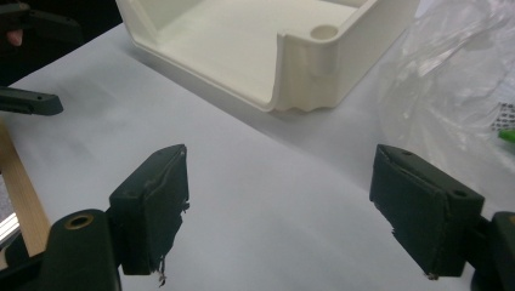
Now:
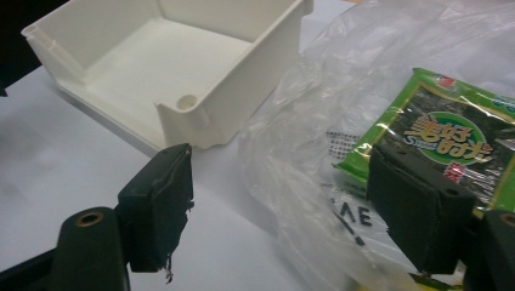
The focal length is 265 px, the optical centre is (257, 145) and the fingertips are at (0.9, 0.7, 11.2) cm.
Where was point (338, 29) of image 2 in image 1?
out of view
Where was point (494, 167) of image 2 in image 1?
out of view
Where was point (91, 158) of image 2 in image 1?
[167, 117]
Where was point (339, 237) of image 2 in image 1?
out of view
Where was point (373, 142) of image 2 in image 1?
out of view
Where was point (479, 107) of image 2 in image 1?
out of view
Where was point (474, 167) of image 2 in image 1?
out of view
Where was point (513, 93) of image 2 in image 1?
out of view
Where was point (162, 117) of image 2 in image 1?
[283, 53]
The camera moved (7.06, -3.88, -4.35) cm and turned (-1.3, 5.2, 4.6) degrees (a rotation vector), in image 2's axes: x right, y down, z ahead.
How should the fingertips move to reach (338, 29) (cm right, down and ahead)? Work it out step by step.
Same point in image 1: out of view, so can't triangulate
Depth by eye ≈ 24.1 cm
Right of the camera = (x − centre x) × depth / focal length = (338 − 257) × 24.1 / 265 = 7.4 cm
Down from the camera = (y − centre y) × depth / focal length = (29 − 145) × 24.1 / 265 = -10.5 cm
Offset = (right, down, depth) − fingertips = (7.4, -10.5, 24.1) − (0.9, 0.7, 11.2) = (6.5, -11.2, 12.9) cm
Between the fingers? no
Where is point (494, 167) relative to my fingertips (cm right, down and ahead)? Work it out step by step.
Same point in image 1: out of view, so can't triangulate
Depth by eye ≈ 18.7 cm
Right of the camera ≈ 17.0 cm
Down from the camera ≈ 1.6 cm
Offset = (right, down, depth) − fingertips = (17.0, 1.6, 18.7) − (0.9, 0.7, 11.2) = (16.1, 0.9, 7.5) cm
Between the fingers? no
